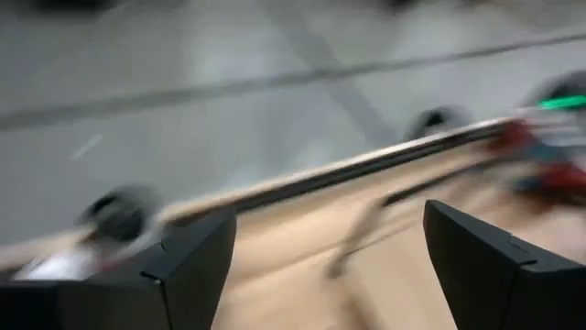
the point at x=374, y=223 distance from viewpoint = 0.47 m
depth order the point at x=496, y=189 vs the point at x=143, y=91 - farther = the point at x=143, y=91
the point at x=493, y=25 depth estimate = 3.31 m
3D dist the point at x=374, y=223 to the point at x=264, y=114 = 1.49 m
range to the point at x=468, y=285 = 0.08 m
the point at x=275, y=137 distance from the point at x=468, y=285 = 1.69 m
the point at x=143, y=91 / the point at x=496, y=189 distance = 1.83 m
